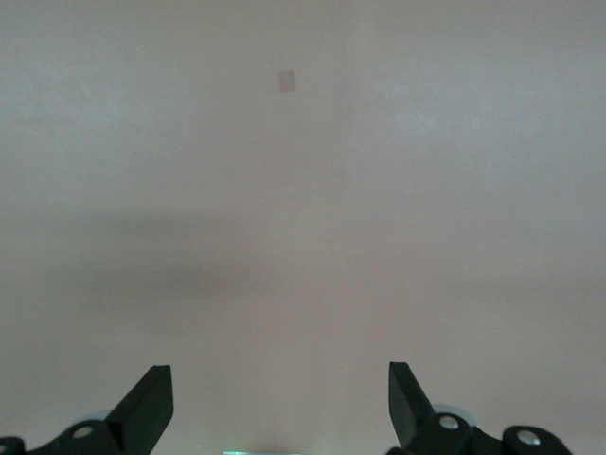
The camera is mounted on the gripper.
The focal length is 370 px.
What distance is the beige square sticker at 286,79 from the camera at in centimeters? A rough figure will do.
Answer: About 53 centimeters
